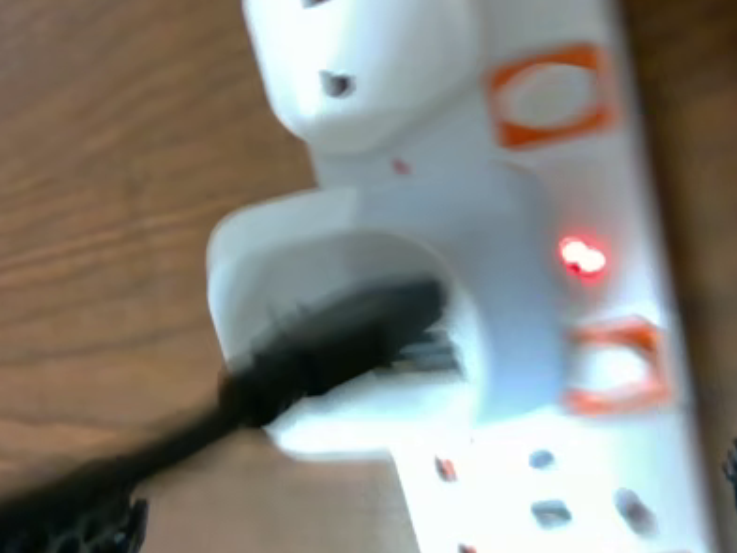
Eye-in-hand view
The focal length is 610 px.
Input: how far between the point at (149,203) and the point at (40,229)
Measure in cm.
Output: 5.5
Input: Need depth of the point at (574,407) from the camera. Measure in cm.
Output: 12.1
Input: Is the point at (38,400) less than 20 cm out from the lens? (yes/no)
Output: No.
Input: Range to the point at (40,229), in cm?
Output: 22.1
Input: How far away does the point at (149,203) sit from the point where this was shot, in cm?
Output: 19.4
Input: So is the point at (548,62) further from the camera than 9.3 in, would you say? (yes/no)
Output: No.
